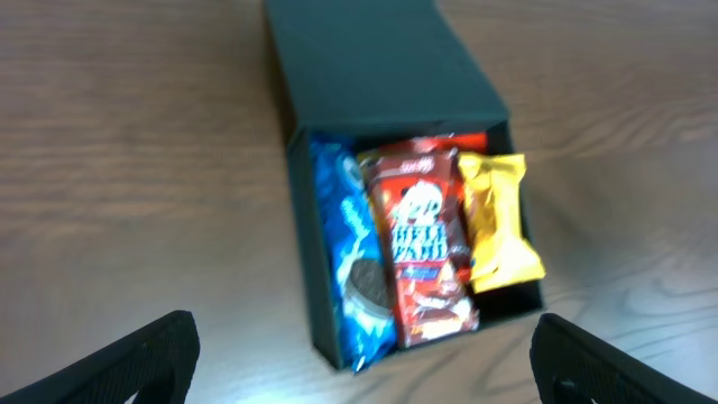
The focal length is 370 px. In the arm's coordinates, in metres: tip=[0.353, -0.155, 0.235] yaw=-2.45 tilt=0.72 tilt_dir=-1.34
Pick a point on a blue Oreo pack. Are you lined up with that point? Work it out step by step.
Blue Oreo pack: pixel (362, 302)
Spot straight below the gripper: (258, 286)
Error right in the picture ~ 0.062 m
Error up in the picture ~ -0.007 m
Picture right, in the arm's axes = (cos(yaw), sin(yaw)) = (cos(-2.45), sin(-2.45)) = (-0.770, -0.638)
Picture up, in the arm's axes = (-sin(yaw), cos(yaw)) = (0.638, -0.770)
Move = error right * picture right + error up * picture up = 0.062 * (-0.770, -0.638) + (-0.007) * (0.638, -0.770) = (-0.052, -0.034) m
Goal = tip + move = (0.353, -0.155) + (-0.052, -0.034) = (0.301, -0.189) m
Length of the move = sqrt((-0.052)**2 + (-0.034)**2) = 0.062 m
Lined up (within 0.02 m)? 0.062 >= 0.02, so no
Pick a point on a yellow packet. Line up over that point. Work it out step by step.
Yellow packet: pixel (507, 265)
Spot straight below the gripper: (258, 286)
Error right in the picture ~ 0.194 m
Error up in the picture ~ 0.019 m
Picture right, in the arm's axes = (cos(yaw), sin(yaw)) = (cos(-2.45), sin(-2.45)) = (-0.770, -0.638)
Picture up, in the arm's axes = (-sin(yaw), cos(yaw)) = (0.638, -0.770)
Move = error right * picture right + error up * picture up = 0.194 * (-0.770, -0.638) + 0.019 * (0.638, -0.770) = (-0.137, -0.138) m
Goal = tip + move = (0.353, -0.155) + (-0.137, -0.138) = (0.216, -0.293) m
Length of the move = sqrt((-0.137)**2 + (-0.138)**2) = 0.194 m
Lined up already (within 0.02 m)? 0.194 >= 0.02, so no
